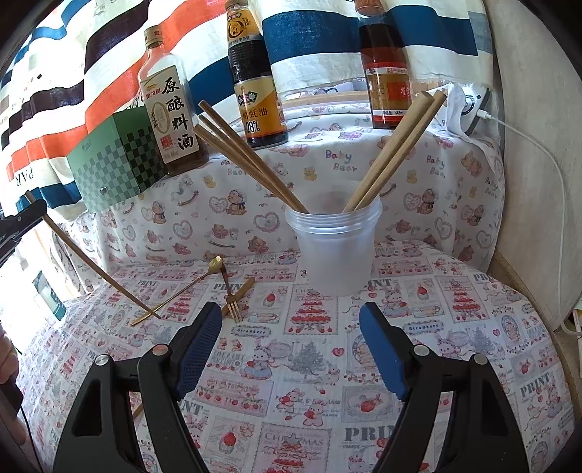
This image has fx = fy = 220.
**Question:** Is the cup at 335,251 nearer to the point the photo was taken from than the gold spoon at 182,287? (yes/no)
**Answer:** Yes.

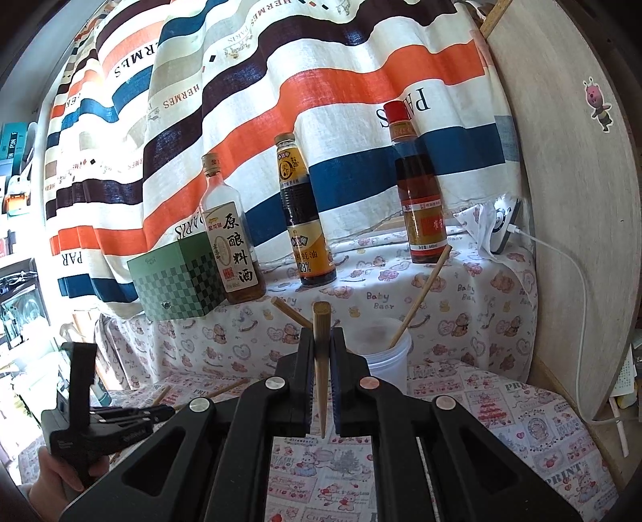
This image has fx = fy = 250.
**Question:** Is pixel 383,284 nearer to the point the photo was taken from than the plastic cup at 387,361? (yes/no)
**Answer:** No.

